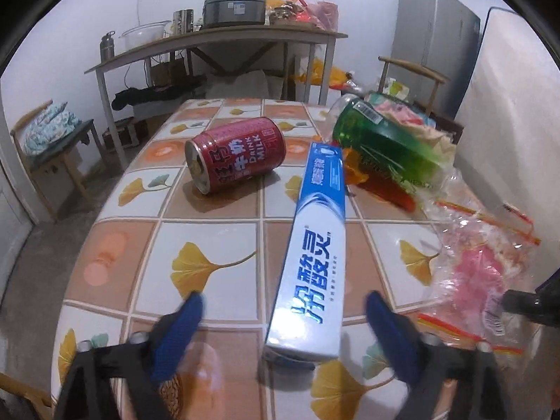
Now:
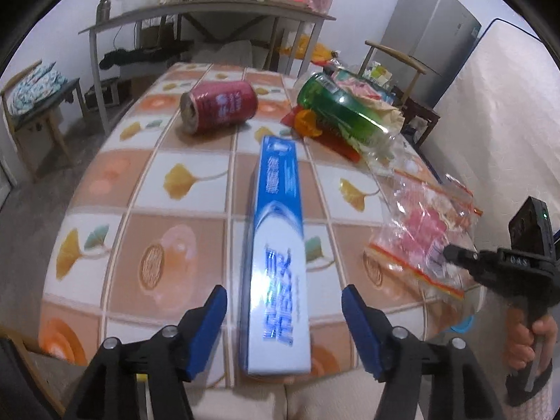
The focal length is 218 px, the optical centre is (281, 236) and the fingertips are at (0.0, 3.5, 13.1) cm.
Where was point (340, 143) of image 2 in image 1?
[390, 188]
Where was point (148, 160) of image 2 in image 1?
[150, 236]
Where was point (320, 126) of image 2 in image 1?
[364, 168]
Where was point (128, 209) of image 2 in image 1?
[128, 313]
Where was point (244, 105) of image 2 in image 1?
[268, 151]
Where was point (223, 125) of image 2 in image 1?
[243, 180]
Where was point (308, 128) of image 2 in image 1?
[353, 174]
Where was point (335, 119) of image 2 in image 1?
[384, 159]
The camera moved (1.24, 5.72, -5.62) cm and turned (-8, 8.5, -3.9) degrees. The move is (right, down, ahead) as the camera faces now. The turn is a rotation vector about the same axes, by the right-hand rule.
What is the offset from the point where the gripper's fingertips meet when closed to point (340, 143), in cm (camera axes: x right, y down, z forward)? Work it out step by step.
Same point in image 1: (390, 188)
Lens distortion: too large to triangulate
Depth ≈ 30.8 cm
Right of the camera ≈ 9.2 cm
Down from the camera ≈ -14.4 cm
From the fingertips = (right, down, depth) − fingertips = (9.2, -14.4, 30.8) − (0.0, 3.5, 13.1) = (9.2, -17.9, 17.7) cm
Between the fingers? no
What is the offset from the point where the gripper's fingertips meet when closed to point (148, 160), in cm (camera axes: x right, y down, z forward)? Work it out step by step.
Same point in image 1: (150, 236)
Lens distortion: too large to triangulate
Depth ≈ 20.8 cm
Right of the camera ≈ -15.6 cm
Down from the camera ≈ -8.9 cm
From the fingertips = (right, down, depth) − fingertips = (-15.6, -8.9, 20.8) − (0.0, 3.5, 13.1) = (-15.6, -12.4, 7.7) cm
Between the fingers? no
